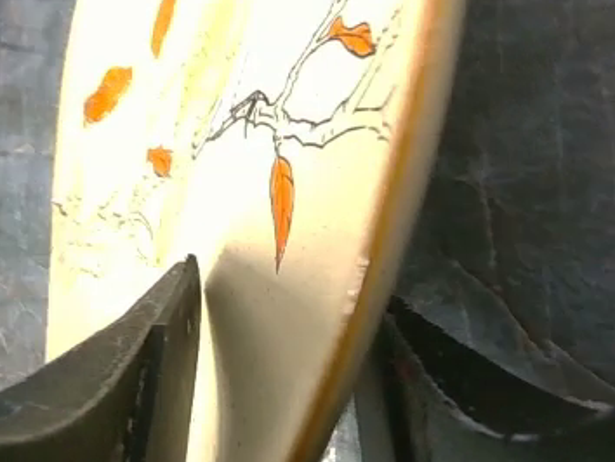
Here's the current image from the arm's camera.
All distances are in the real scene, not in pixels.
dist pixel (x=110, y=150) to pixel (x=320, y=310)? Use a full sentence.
In the real scene, pixel (x=110, y=150) and pixel (x=320, y=310) are separated by 141 millimeters, point to point.

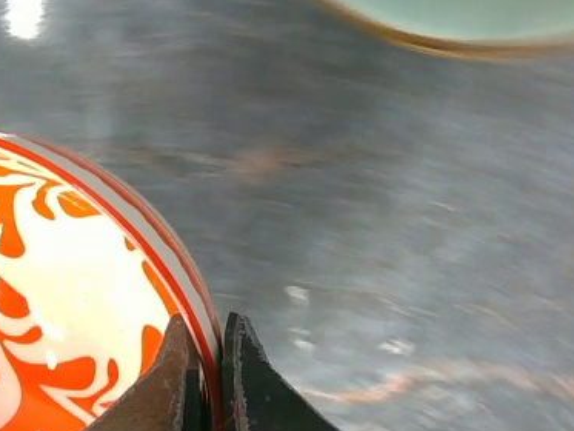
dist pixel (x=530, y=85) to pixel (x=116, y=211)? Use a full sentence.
In the real scene, pixel (x=530, y=85) and pixel (x=116, y=211) are separated by 164 millimeters, point to point.

